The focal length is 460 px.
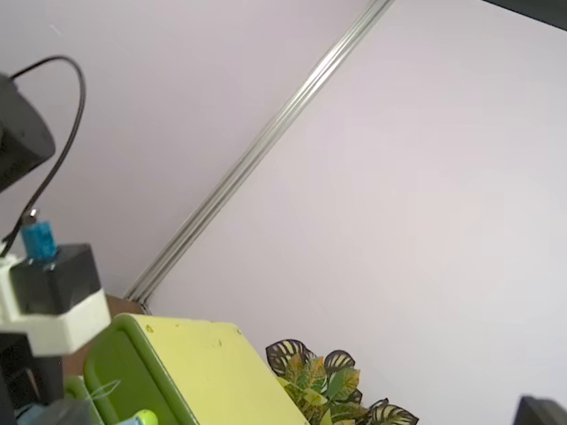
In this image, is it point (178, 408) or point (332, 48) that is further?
point (332, 48)

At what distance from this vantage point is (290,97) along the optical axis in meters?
1.01

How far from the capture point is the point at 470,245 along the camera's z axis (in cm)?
73.1

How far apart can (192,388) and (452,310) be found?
0.44m

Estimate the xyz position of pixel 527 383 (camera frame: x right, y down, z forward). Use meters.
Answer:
(0.329, 0.211, 0.644)

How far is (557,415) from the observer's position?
0.276 feet

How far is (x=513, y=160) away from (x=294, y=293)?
43.2 centimetres

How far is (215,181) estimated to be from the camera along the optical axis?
1.03 metres

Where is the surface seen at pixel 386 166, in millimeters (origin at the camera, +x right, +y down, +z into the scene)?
(193, -83, 849)

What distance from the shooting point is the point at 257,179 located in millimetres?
1003

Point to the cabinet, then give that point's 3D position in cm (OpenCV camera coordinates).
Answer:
(218, 394), at (-6.3, 16.4, 46.7)

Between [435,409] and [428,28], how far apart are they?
647mm

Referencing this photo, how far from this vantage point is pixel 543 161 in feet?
2.32

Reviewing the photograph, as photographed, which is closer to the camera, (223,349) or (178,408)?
(178,408)

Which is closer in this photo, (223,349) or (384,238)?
(223,349)

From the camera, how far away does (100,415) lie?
0.43 meters

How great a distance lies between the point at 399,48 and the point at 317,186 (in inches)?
12.35

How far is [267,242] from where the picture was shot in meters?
0.94
